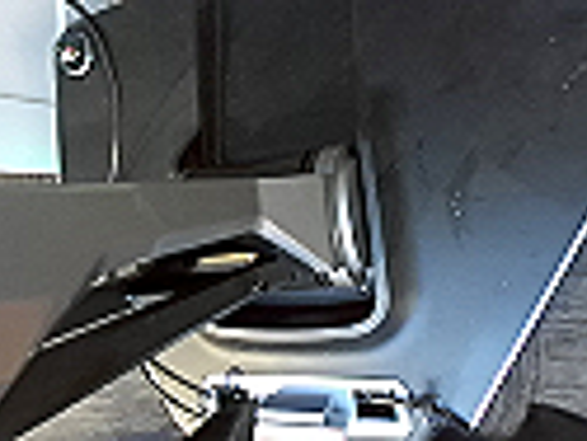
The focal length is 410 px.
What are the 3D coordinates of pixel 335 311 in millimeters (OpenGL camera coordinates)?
(45, -97, -431)

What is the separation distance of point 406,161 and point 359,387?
22.5 cm

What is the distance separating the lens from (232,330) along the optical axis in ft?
1.407

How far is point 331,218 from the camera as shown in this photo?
31.7 cm

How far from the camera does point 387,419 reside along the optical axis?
38.8 centimetres

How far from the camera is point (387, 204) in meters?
0.392

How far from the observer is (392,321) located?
389 mm

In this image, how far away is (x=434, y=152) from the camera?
1.233ft

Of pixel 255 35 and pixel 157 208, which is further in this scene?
pixel 255 35

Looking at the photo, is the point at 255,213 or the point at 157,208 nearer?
the point at 157,208

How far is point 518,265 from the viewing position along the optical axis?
0.347 meters

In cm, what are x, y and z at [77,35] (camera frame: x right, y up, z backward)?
(-27.5, 23.7, -54.0)

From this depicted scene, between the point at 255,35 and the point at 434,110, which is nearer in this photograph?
the point at 434,110

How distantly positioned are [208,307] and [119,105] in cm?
40.4

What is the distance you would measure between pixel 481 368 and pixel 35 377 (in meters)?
0.346

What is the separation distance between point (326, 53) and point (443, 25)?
13.0 centimetres

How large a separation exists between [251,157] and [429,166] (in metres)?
0.202

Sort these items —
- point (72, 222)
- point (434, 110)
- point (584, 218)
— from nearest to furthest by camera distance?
point (72, 222) → point (584, 218) → point (434, 110)

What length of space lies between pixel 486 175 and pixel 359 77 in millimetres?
156

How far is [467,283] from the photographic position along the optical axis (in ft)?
1.193

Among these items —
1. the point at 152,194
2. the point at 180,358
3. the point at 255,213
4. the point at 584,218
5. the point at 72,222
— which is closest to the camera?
the point at 72,222

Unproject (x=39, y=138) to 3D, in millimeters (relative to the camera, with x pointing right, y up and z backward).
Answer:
(-379, 123, -636)

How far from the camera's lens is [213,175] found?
384 mm
